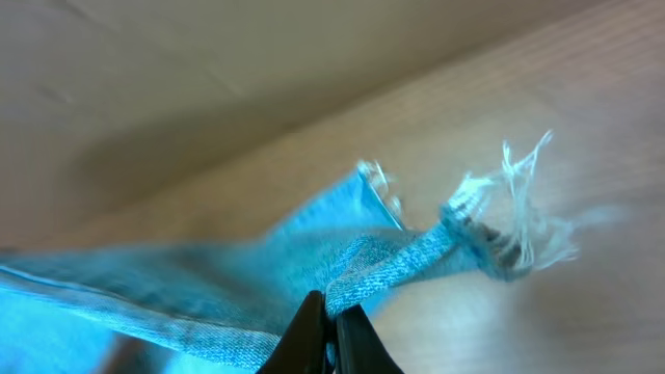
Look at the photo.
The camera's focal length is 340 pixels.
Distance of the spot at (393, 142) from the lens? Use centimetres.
36.4 cm.
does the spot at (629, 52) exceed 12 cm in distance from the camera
Yep.
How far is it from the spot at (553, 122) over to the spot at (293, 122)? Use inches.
10.6 in.
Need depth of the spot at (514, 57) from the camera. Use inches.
12.4 in.
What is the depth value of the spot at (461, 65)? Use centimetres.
33.9 cm.
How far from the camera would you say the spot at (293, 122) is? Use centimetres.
41.2 cm.
